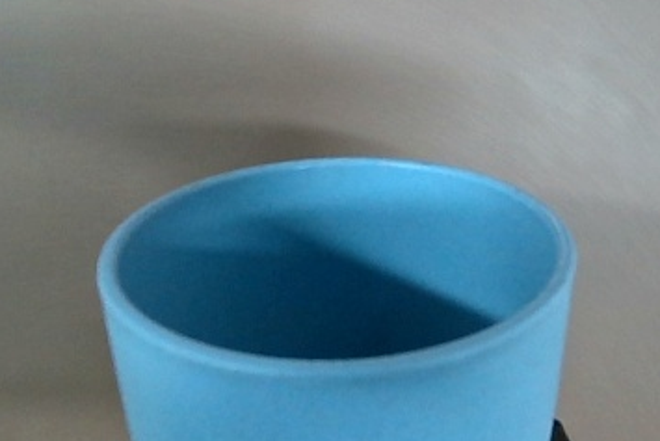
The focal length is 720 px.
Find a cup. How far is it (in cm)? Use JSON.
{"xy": [337, 330], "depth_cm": 16.7}
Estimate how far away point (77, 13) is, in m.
0.214
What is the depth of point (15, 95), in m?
0.217
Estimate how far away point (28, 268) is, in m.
0.225
